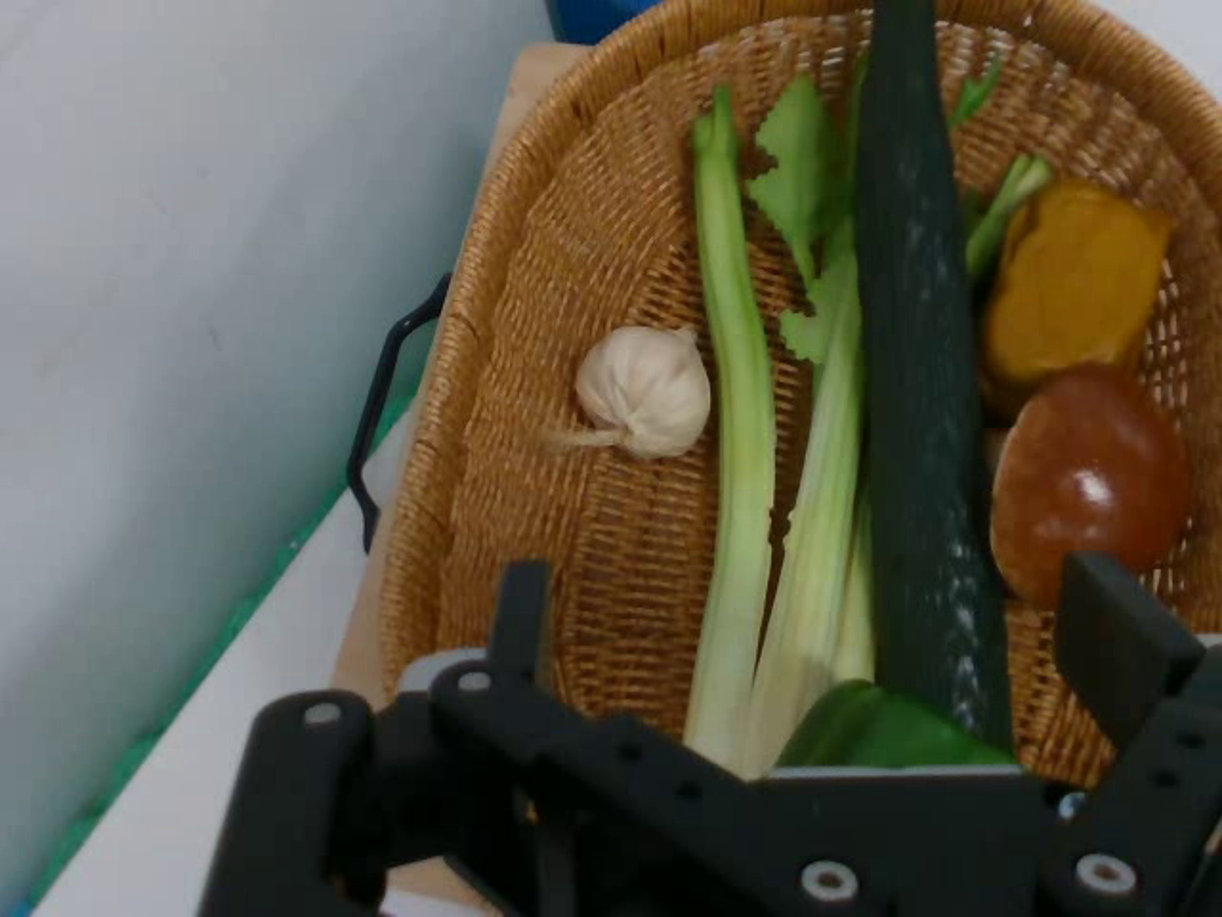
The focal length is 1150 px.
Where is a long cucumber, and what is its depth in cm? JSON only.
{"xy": [928, 402], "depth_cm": 37.3}
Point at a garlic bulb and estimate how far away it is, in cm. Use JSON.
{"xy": [646, 386], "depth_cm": 40.1}
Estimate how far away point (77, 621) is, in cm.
56.9
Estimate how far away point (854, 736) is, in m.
0.30
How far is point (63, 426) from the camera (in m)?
0.51
